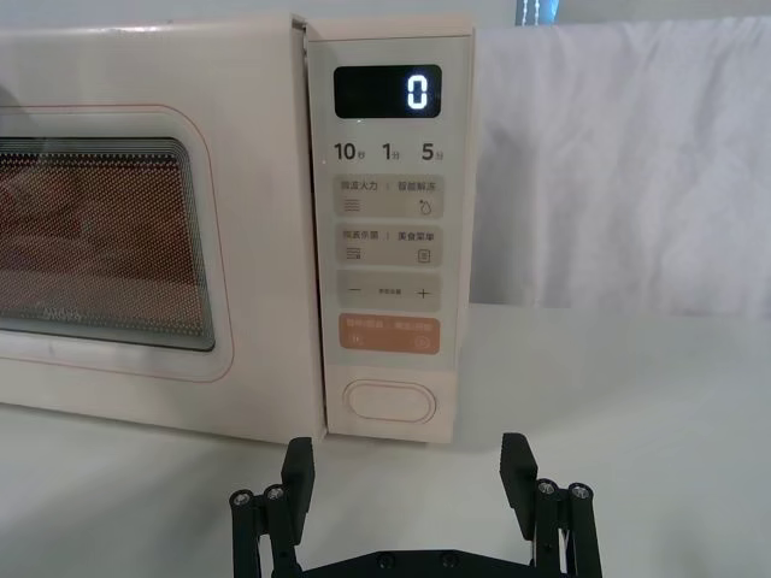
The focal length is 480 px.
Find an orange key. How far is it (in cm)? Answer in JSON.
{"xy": [388, 334], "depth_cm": 27.5}
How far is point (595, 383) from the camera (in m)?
0.389
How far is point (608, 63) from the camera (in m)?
0.518
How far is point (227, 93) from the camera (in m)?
0.242
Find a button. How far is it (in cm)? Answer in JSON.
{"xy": [388, 401], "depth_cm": 29.1}
